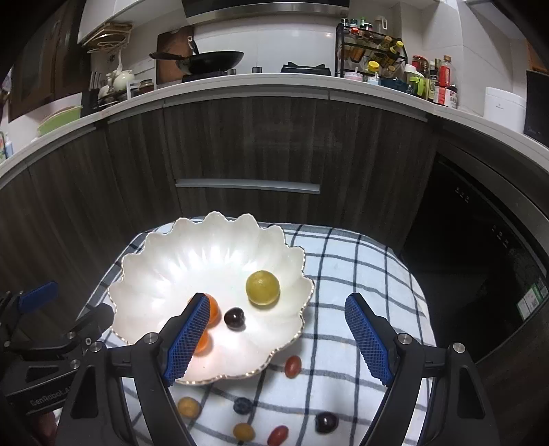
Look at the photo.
Estimate the depth separation of pixel (222, 170) relative to pixel (332, 93). 21.7 centimetres
between pixel (181, 153) and pixel (191, 282) which is further from camera pixel (181, 153)
Find out if pixel (104, 271) is farther than 60 centimetres from the camera
(Y/N) Y
Let me know the depth of pixel (284, 309). 27.0 centimetres
If you measured straight from pixel (181, 153) to pixel (104, 271) with a ruler, what would you get? 70.0 centimetres
